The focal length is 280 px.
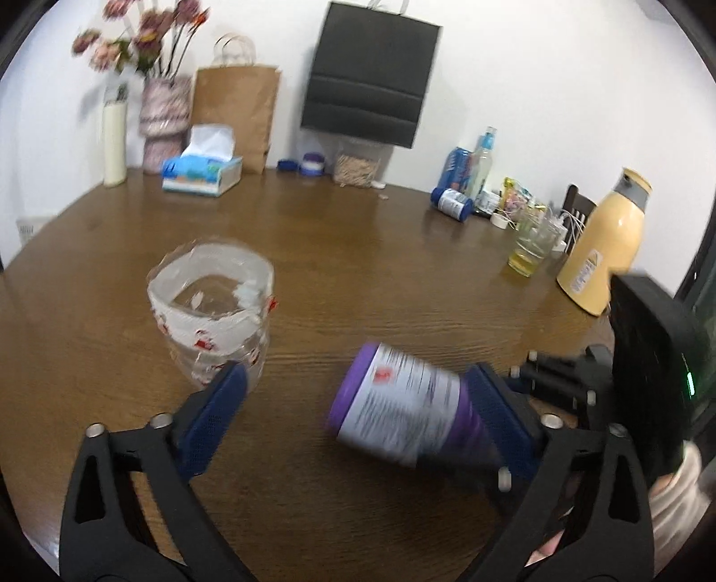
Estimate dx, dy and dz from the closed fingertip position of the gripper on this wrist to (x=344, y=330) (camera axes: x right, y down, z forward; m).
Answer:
(-0.010, 0.007, 0.121)

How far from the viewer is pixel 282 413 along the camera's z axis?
171 millimetres

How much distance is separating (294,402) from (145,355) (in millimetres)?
129

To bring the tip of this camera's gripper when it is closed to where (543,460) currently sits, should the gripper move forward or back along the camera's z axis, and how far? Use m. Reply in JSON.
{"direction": "back", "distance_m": 0.082}

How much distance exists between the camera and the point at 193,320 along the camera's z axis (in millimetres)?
109

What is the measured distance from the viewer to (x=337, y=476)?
0.143 meters

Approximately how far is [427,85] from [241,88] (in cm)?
41.0

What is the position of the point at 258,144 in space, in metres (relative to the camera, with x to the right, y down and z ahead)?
(-0.222, -0.320, 0.547)

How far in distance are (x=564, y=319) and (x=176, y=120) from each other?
876mm

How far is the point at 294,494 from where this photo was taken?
12.7cm

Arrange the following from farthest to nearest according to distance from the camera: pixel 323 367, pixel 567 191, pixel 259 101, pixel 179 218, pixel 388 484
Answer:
pixel 567 191 > pixel 259 101 > pixel 179 218 > pixel 323 367 > pixel 388 484

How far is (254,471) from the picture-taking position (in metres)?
0.132

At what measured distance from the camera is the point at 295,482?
13.4 cm

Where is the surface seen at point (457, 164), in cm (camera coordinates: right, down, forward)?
(28.9, -34.2, 69.9)

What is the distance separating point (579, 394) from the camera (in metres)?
0.123

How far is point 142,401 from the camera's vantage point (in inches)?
5.48

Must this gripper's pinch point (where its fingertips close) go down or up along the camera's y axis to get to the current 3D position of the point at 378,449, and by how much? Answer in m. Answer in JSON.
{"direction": "down", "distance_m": 0.056}

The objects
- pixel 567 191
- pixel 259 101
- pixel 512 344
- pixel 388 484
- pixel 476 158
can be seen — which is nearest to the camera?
pixel 388 484

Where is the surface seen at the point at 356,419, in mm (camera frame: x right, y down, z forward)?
(1, 70, 132)

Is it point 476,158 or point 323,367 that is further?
point 476,158

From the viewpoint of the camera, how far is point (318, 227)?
1.339 feet

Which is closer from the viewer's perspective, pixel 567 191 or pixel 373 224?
pixel 373 224

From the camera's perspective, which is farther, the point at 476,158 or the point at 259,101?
the point at 476,158

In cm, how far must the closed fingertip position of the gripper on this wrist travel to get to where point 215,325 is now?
6.8

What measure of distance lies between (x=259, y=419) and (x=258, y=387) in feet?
0.088

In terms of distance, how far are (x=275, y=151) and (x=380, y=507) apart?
73.0 cm

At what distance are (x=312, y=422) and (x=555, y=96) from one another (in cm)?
110.2
